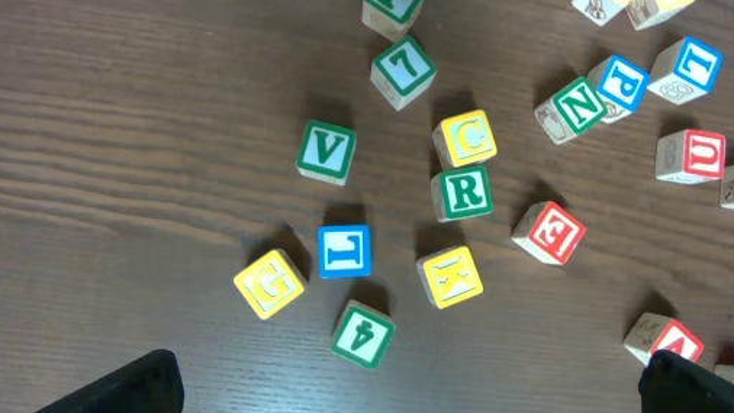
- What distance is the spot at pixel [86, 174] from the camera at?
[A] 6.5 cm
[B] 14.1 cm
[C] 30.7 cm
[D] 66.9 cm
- [C]
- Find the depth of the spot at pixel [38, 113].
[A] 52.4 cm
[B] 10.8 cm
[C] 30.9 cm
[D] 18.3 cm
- [C]
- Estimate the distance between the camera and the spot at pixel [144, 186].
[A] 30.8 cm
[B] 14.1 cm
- [A]
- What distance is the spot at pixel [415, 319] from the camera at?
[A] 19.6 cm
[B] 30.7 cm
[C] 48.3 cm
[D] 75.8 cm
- [B]
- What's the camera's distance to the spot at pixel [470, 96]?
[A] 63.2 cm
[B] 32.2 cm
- [B]
